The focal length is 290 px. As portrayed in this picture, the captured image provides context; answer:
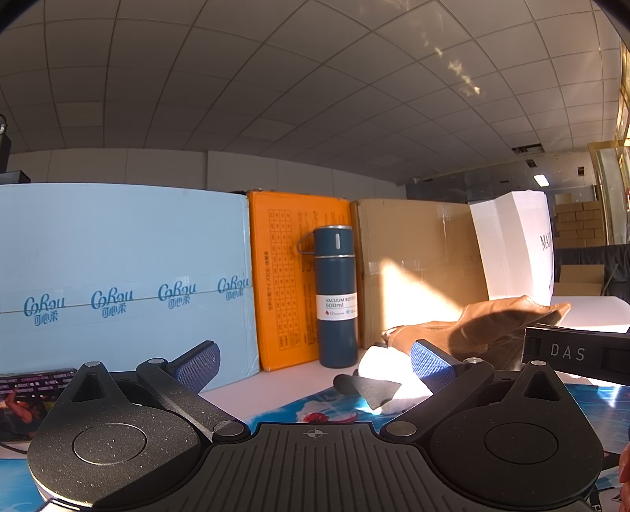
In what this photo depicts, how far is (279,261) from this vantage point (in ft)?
1.461

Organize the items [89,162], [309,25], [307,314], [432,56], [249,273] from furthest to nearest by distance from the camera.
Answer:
[89,162]
[432,56]
[309,25]
[307,314]
[249,273]

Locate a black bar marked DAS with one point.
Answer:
(575,354)

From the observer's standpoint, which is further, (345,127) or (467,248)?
(345,127)

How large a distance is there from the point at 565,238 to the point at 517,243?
3.855 metres

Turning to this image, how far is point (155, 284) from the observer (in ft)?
1.006

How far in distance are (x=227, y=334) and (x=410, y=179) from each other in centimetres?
564.4

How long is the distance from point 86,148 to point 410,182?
18.247 ft

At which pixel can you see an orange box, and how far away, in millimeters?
[287, 283], 451 millimeters

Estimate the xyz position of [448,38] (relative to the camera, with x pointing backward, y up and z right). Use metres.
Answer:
(-1.556, 1.782, 1.020)

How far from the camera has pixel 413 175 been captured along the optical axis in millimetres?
5113

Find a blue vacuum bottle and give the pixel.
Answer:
(336, 295)

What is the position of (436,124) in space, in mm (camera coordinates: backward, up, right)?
(-3101, 1800, 1491)

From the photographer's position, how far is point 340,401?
1.006ft

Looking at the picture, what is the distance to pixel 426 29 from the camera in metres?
1.503

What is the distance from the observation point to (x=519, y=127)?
2.780 meters

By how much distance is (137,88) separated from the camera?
1.908 meters

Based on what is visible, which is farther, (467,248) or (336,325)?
(467,248)

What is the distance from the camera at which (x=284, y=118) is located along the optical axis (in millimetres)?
3021

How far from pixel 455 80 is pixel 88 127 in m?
3.856

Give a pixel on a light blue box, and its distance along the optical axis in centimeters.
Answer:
[118,283], 27.1 centimeters
